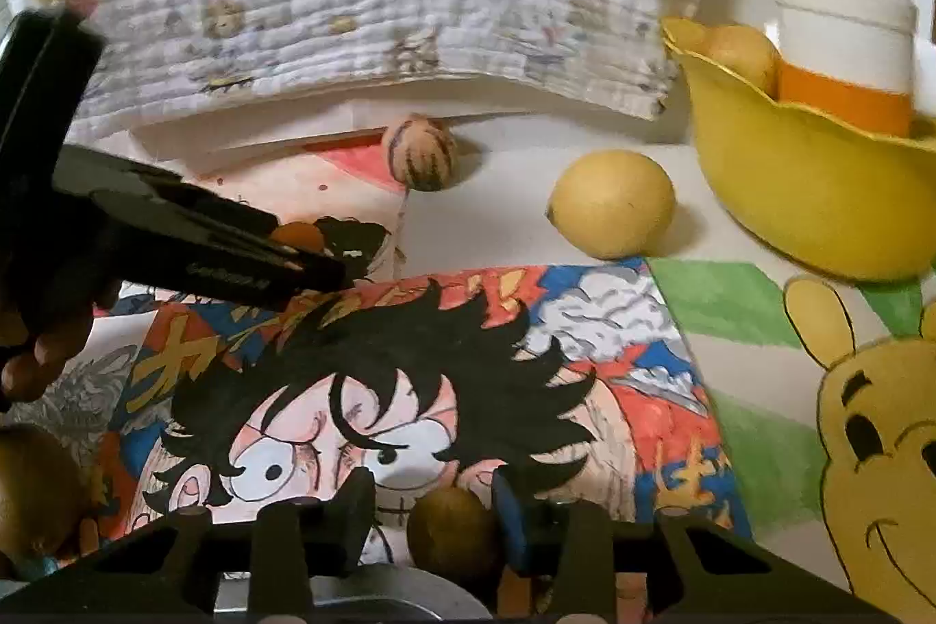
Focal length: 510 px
<question>For the small brown fruit seen at (421, 151) to end up at the yellow bowl seen at (855, 204), does it shift right or left?</question>
<answer>right</answer>
<question>Is the small brown fruit seen at (421, 151) narrow enough relative to a 0.03 m gripper opening? Write 1 for yes and 0 for no.</question>
<answer>0</answer>
<question>Relative to the small brown fruit seen at (421, 151), is the yellow bowl seen at (855, 204) farther from or closer to the camera?</question>
<answer>closer</answer>
